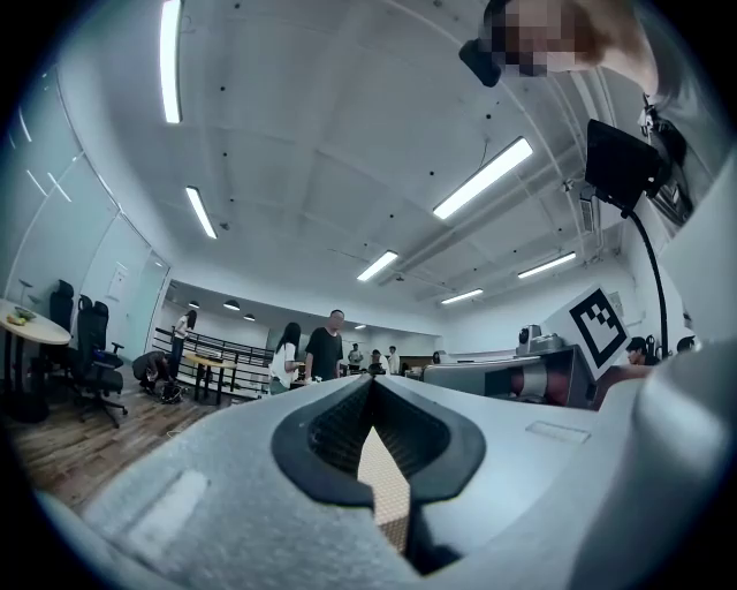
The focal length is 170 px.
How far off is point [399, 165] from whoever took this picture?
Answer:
7.1 feet
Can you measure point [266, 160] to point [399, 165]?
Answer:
6.7 feet
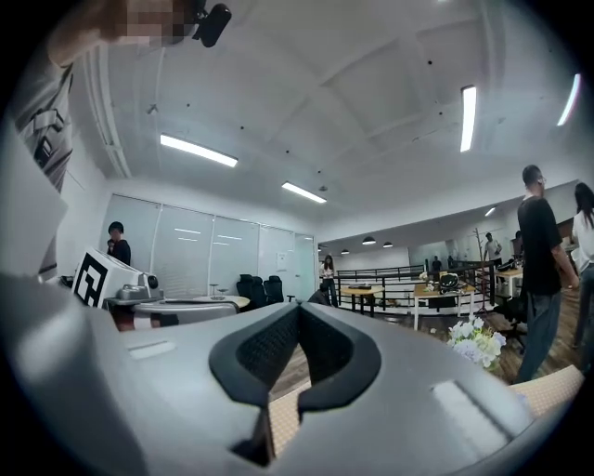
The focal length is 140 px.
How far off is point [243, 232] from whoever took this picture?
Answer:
10.4 feet
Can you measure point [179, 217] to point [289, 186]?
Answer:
7.5 feet
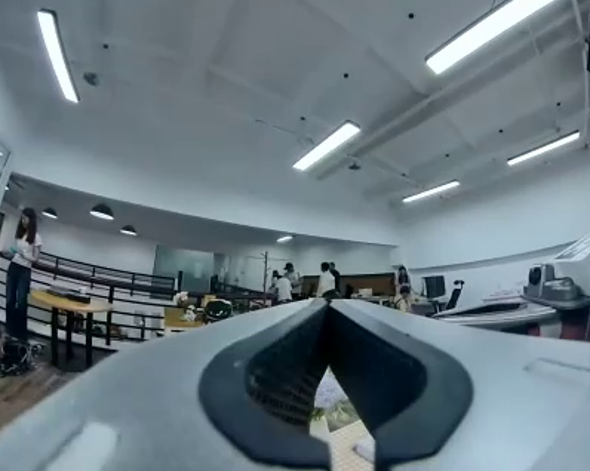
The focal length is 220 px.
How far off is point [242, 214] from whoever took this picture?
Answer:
12.7 feet
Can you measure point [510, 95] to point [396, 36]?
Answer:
6.4 feet
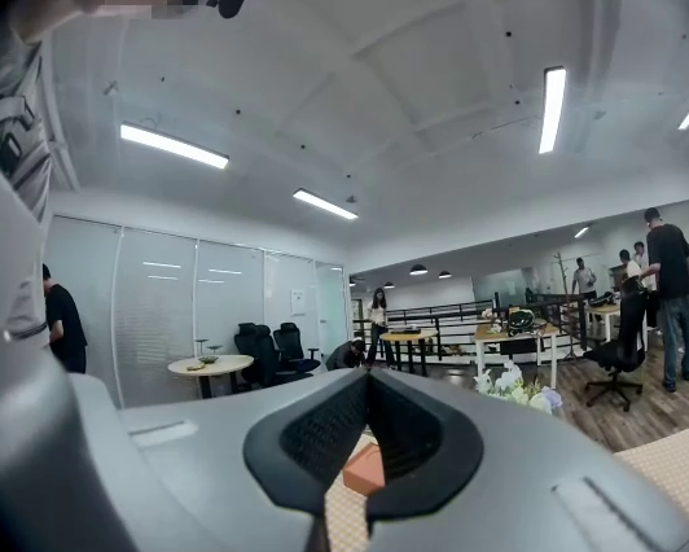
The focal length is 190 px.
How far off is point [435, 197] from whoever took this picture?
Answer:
11.6 feet
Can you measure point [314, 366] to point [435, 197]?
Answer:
12.6 feet
